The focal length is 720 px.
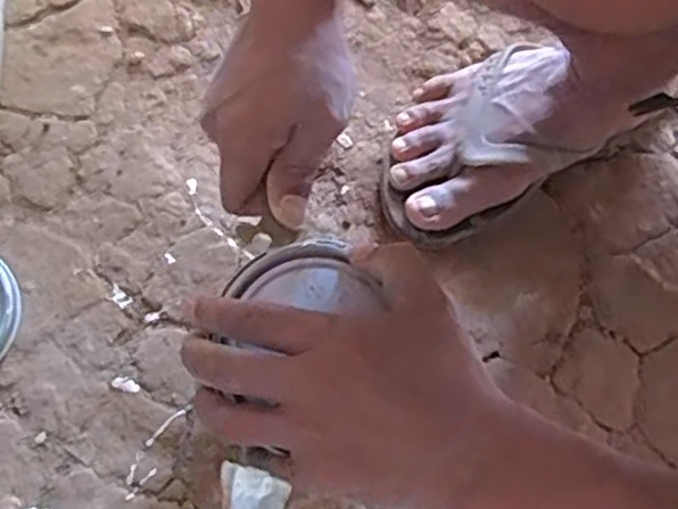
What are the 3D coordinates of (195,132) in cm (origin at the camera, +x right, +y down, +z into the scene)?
(-10.8, -9.2, 53.4)

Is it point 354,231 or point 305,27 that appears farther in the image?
point 354,231

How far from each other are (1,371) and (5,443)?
0.047 m

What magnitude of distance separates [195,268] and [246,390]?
0.181 m

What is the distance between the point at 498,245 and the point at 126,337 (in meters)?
0.265

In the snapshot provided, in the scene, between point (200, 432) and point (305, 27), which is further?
point (200, 432)

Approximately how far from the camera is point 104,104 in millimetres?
525

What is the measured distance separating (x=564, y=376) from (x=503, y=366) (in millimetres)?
41

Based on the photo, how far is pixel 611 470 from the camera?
0.287 meters

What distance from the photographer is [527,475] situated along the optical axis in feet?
0.976

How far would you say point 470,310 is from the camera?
19.96 inches

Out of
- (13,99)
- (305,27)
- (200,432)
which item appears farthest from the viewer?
(13,99)

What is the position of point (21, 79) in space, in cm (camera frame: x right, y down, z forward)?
(-24.0, -13.3, 52.3)

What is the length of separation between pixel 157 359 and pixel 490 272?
0.777ft

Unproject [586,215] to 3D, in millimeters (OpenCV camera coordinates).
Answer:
(175, -28, 537)

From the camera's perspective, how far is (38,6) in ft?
1.788

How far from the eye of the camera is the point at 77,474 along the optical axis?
0.447 metres

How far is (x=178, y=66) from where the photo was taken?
1.791 feet

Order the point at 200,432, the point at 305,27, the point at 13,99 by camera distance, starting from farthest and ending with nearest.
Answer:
the point at 13,99 > the point at 200,432 > the point at 305,27

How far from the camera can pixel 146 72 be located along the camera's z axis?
1.772 ft

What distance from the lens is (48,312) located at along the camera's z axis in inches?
18.63

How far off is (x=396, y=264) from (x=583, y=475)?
12.0 centimetres
